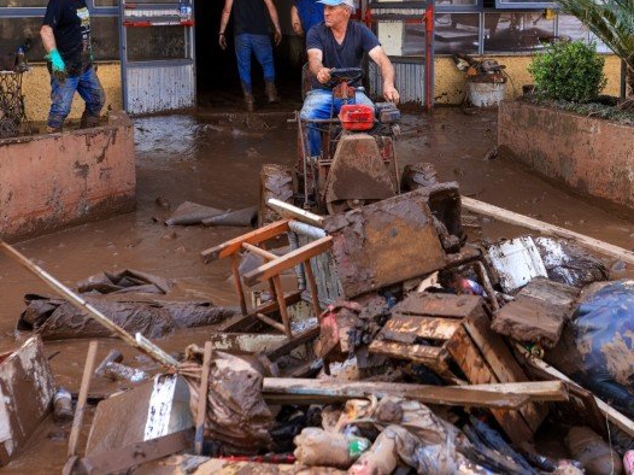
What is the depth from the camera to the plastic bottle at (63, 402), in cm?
485.5
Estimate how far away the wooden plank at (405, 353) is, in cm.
439.5
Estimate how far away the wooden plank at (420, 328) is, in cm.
453.9
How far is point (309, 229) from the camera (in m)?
5.52
